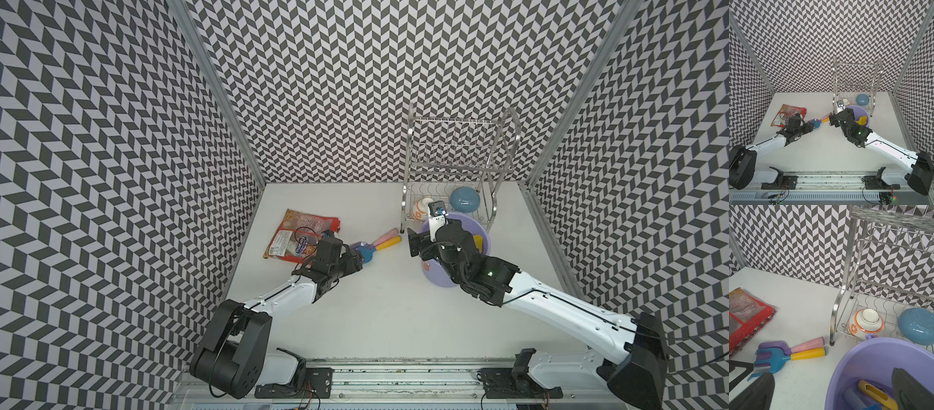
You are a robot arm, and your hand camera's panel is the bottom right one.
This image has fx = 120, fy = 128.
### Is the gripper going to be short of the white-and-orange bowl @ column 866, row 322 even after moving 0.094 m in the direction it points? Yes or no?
yes

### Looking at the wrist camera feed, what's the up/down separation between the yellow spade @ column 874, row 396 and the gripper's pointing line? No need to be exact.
down: 0.21 m

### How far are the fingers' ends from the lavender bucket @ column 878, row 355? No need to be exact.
0.17 m

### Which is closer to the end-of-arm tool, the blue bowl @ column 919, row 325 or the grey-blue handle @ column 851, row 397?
the grey-blue handle

